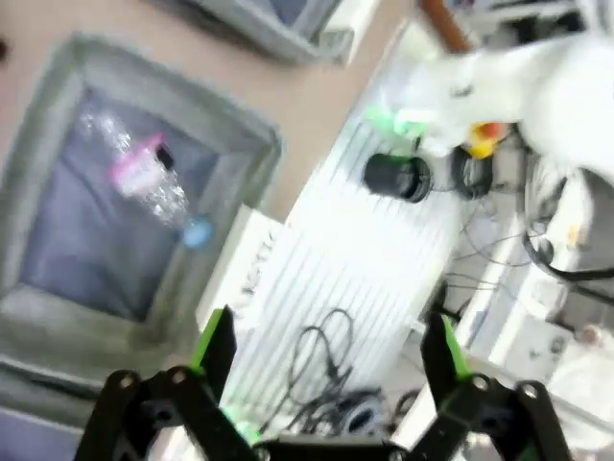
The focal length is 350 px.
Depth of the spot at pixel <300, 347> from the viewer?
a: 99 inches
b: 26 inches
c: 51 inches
b
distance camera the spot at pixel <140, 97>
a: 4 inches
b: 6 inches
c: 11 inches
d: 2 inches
c
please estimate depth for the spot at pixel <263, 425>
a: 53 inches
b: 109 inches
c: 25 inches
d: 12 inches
c
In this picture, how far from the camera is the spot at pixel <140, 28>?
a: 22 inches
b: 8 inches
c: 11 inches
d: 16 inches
c
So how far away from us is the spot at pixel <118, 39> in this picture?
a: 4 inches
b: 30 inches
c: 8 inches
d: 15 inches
c
